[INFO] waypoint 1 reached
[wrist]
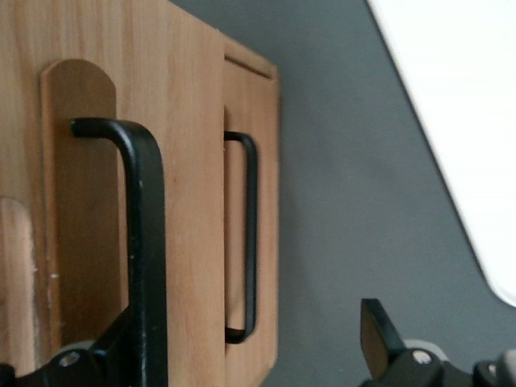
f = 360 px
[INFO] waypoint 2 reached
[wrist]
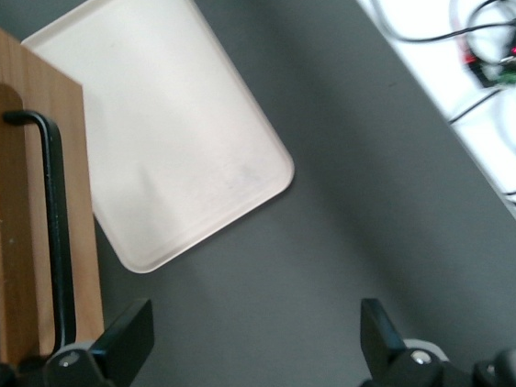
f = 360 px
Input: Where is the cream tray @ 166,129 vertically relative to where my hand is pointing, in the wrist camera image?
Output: Jog 86 millimeters up.
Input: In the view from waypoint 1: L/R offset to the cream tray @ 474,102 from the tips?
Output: About 187 millimeters right, I think.
